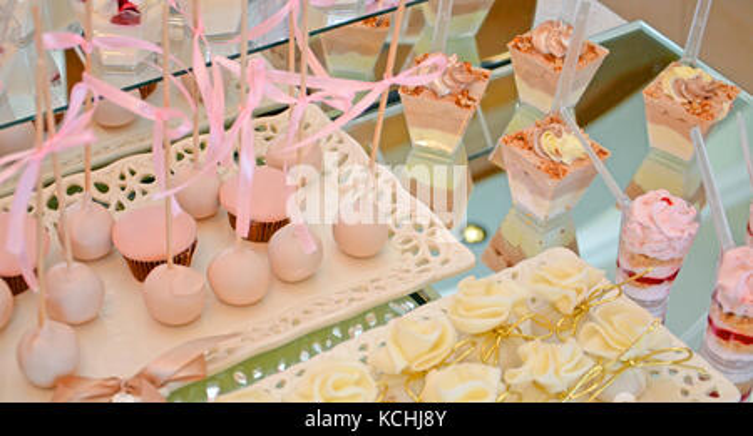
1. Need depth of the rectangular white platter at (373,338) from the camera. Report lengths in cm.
97.7
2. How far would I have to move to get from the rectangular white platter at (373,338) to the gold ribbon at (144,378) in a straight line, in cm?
13.8
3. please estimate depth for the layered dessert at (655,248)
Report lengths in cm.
102.6
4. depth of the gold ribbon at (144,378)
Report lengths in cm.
93.7
